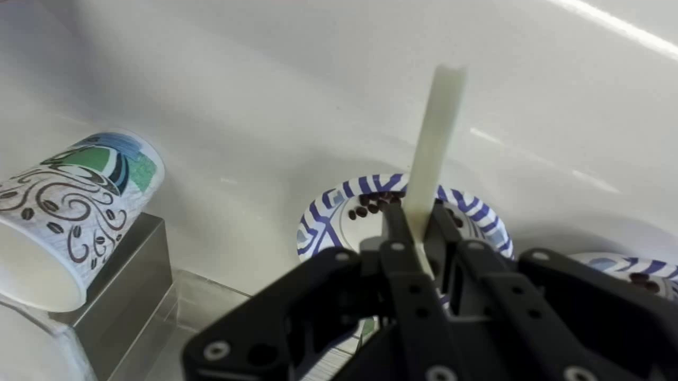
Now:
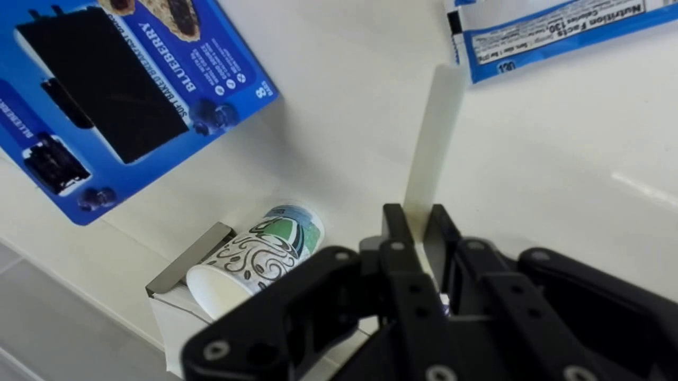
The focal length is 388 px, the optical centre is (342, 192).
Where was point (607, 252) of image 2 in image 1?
[472, 140]
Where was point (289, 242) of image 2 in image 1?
[104, 174]
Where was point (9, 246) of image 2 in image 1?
out of view
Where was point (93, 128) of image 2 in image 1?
out of view
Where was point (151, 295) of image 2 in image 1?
out of view
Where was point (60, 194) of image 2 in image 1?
out of view
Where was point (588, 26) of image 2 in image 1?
out of view
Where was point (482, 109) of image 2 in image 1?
out of view
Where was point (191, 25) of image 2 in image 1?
out of view
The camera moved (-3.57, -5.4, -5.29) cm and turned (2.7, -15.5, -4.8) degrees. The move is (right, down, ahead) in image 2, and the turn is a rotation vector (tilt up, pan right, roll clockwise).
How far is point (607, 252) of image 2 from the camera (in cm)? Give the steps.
Same point in image 1: (472, 140)
Lens distortion: small
With the camera's turn undone = (472, 140) rotated by (-2.7, 15.5, 4.8) degrees = (607, 170)
Shift in y = 170 − 252 = -82 px
Pixels from centre = 170 − 192 = -22 px
Depth = (focal length × move down − pixels from centre × move ahead) / shift = (388 × (-5.4) − (-22) × (-5.29)) / (-82) = (-2095.2 − 116.38) / (-82) = -2211.58 / (-82) = 27.0 cm
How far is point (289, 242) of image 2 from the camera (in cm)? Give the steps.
Same point in image 1: (104, 174)
Lens distortion: small
With the camera's turn undone = (104, 174) rotated by (-2.7, 15.5, 4.8) degrees = (232, 180)
Shift in y = 180 − 242 = -62 px
Pixels from centre = 180 − 192 = -12 px
Depth = (focal length × move down − pixels from centre × move ahead) / shift = (388 × (-5.4) − (-12) × (-5.29)) / (-62) = (-2095.2 − 63.48) / (-62) = -2158.68 / (-62) = 34.8 cm
